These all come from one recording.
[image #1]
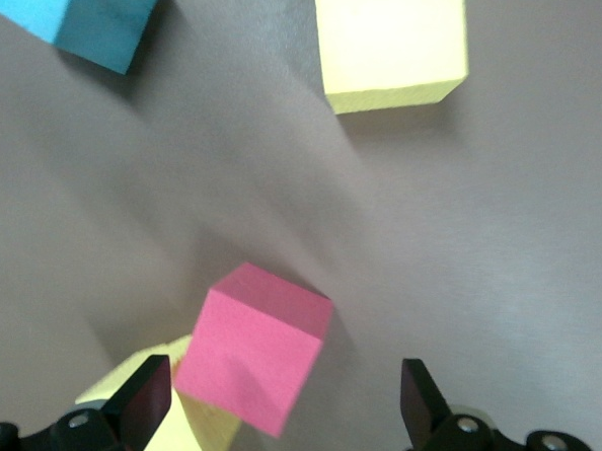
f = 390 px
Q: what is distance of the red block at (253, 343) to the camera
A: around 0.190m
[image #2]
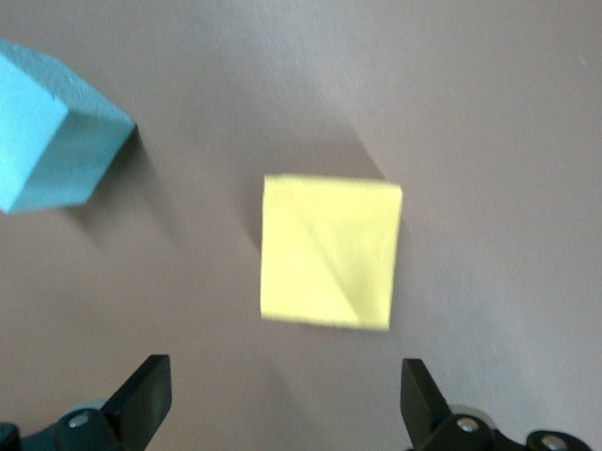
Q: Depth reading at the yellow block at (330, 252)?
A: around 0.176m
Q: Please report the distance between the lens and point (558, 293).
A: around 0.224m
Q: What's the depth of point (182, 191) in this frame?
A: around 0.240m
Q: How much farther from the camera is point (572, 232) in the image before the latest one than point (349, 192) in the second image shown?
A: 0.044m
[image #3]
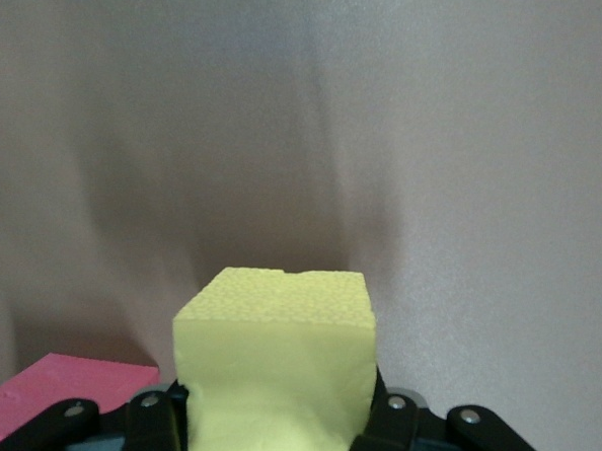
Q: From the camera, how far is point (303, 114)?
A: around 0.175m
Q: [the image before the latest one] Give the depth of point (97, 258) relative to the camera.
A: around 0.254m
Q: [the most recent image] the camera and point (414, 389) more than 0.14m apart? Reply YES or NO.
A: YES
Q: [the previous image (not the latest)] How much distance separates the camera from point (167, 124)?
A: around 0.235m
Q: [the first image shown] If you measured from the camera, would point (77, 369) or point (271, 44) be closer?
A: point (271, 44)
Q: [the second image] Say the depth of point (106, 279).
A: around 0.255m
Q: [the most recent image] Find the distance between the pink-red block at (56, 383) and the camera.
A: around 0.181m
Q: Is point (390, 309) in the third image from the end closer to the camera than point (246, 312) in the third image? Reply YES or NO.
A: NO
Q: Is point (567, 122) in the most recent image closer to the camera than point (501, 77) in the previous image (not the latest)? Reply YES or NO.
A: YES
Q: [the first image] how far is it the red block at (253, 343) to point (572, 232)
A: around 0.186m
